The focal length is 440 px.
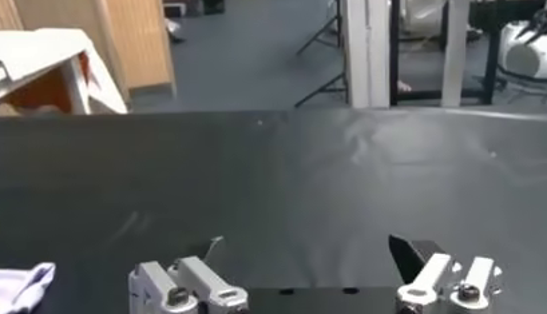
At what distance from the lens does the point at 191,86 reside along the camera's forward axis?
10.218 feet

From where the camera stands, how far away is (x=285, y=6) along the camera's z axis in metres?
4.96

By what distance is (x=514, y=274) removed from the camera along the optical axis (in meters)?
0.33

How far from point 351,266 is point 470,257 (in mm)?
97

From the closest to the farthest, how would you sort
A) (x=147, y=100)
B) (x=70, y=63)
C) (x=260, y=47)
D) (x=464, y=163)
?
(x=464, y=163), (x=70, y=63), (x=147, y=100), (x=260, y=47)

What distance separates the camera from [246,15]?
475.9cm

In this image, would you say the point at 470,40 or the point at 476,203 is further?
the point at 470,40

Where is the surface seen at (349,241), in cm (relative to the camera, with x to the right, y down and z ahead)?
(6.7, 7.3, 38.5)

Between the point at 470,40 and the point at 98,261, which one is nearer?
the point at 98,261

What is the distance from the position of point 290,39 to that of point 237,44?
1.553ft

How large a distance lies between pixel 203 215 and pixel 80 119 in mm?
344

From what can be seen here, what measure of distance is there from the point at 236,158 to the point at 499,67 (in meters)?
2.64

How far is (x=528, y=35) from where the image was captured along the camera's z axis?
249.2cm

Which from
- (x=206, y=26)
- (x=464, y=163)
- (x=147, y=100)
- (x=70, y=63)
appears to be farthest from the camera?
(x=206, y=26)

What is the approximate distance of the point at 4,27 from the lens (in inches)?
91.54

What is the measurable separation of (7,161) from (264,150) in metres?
0.34

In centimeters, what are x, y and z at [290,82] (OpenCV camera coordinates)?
(12.0, -51.1, 298.1)

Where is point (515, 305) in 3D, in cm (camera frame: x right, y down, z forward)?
(17.2, 10.5, 30.8)

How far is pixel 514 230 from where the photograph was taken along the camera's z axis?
0.37 m

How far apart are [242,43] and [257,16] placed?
922 millimetres

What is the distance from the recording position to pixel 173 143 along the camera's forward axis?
1.897 feet

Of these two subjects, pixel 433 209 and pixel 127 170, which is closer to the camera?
pixel 433 209

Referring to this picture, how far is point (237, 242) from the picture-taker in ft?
1.31
